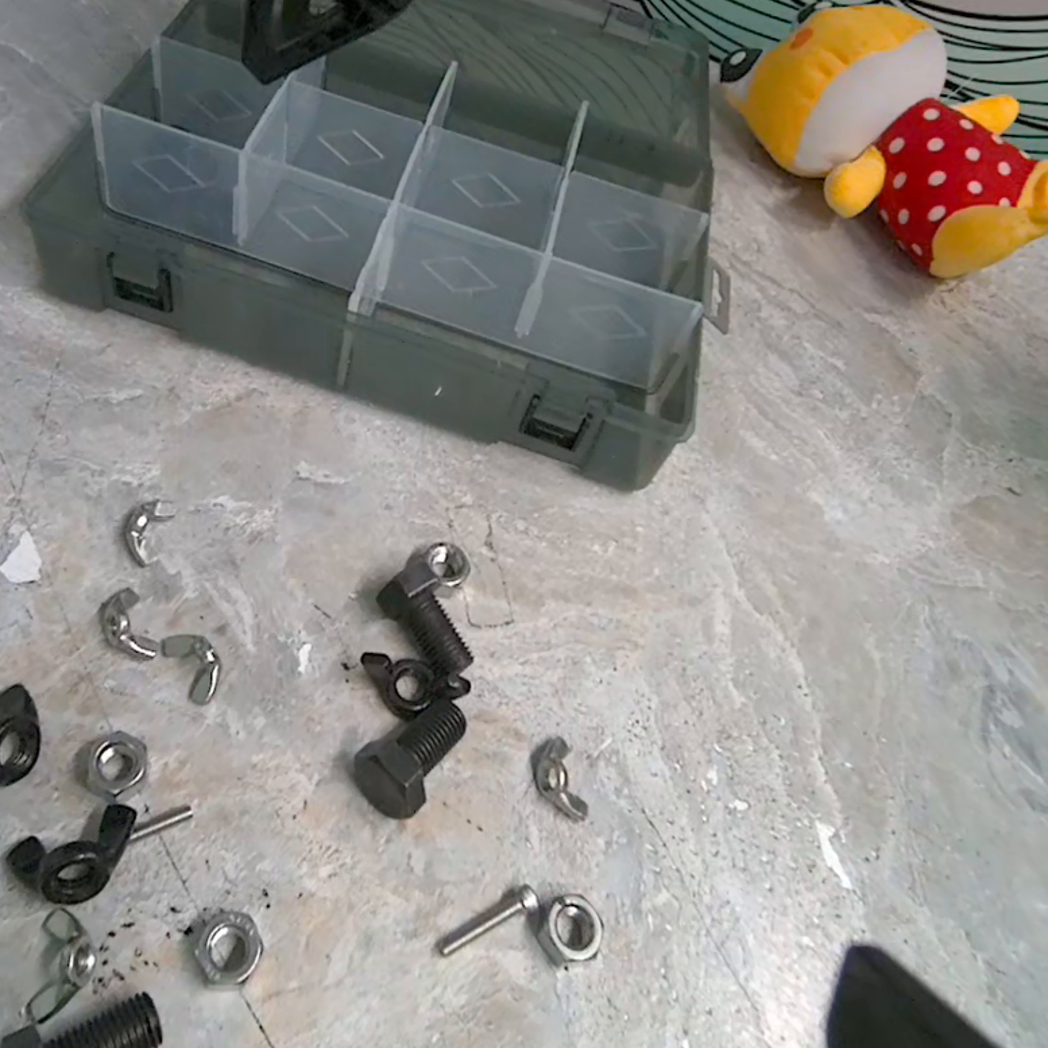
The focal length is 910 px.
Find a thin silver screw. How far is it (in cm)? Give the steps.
Position in the image: (515, 903)
Endpoints: (440, 940), (536, 894)
Apparent size = √((536 - 440)² + (940 - 894)²) = 106 px
Actual size ≈ 3.5 cm
Distance from the camera = focal length × actual size / apparent size = 910 × 3.5 / 106 = 30.0 cm
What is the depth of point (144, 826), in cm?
29.8
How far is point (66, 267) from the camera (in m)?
0.408
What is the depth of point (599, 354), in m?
0.425
